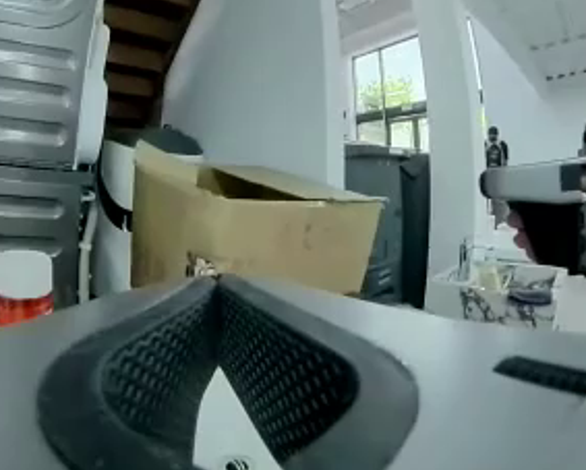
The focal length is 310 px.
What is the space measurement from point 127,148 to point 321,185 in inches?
35.26

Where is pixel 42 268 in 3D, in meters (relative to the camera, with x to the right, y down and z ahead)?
(-0.239, 0.050, 0.256)

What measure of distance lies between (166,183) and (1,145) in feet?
1.330

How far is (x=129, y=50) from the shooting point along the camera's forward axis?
162.2 centimetres

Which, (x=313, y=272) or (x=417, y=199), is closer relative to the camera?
(x=313, y=272)

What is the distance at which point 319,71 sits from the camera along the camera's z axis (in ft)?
3.558

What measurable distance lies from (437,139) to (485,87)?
5165mm

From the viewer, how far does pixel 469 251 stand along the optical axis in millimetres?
1344

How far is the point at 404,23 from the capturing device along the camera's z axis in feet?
13.279

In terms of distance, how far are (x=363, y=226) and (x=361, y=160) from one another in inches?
23.81

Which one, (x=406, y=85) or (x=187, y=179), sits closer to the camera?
(x=187, y=179)

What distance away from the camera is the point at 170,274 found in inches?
27.69

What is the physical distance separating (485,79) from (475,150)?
5.218 meters

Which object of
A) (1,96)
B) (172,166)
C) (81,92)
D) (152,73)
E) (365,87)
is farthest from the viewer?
(365,87)

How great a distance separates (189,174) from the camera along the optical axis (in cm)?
105.7

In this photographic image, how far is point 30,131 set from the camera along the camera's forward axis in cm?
51.9

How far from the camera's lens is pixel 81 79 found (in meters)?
0.569

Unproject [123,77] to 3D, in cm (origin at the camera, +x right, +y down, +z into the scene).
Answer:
(-119.7, -108.5, 180.1)

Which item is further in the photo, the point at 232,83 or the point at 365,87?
the point at 365,87

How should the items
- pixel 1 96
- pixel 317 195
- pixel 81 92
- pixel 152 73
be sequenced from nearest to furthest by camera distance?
pixel 1 96, pixel 81 92, pixel 317 195, pixel 152 73

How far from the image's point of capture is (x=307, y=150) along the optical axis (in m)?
1.181

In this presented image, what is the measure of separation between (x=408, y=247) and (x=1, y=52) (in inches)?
77.76

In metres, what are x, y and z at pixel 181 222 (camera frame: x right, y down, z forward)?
(-0.239, -0.019, 0.660)
